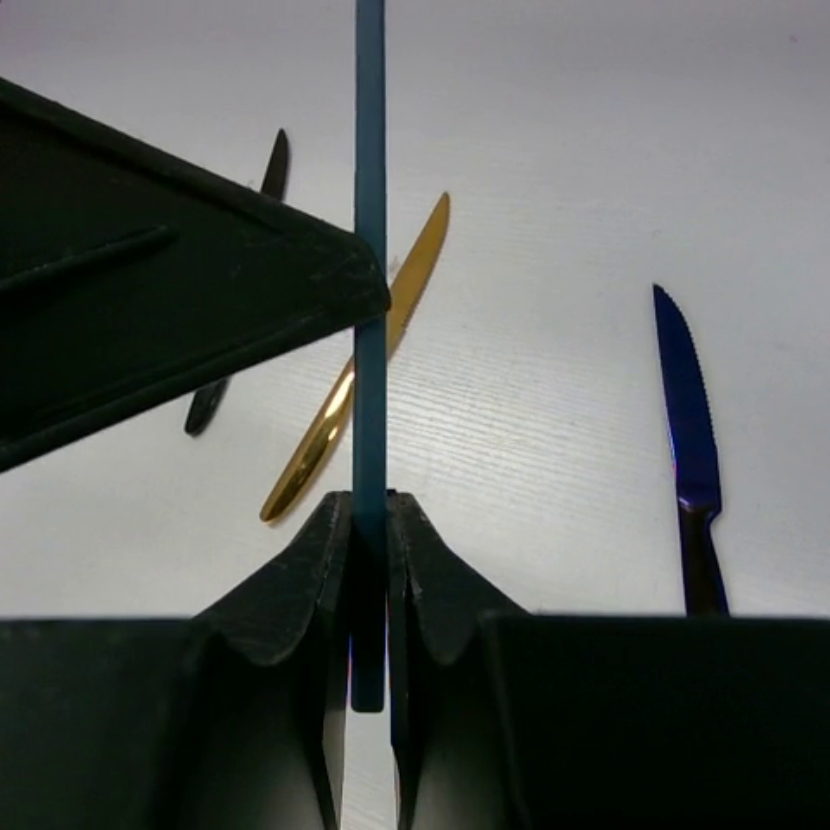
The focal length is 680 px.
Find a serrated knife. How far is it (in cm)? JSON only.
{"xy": [687, 407], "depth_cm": 32.0}
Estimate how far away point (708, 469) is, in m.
0.308
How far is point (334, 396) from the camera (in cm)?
38.6
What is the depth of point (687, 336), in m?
0.330
